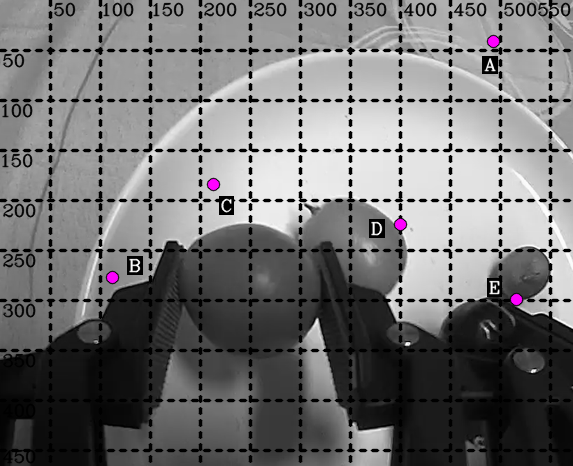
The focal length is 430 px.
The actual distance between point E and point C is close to 14.6 cm.
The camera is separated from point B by 12.6 cm.
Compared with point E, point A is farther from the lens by 7.9 cm.
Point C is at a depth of 15.7 cm.
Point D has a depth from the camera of 18.7 cm.
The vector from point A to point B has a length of 28.3 cm.
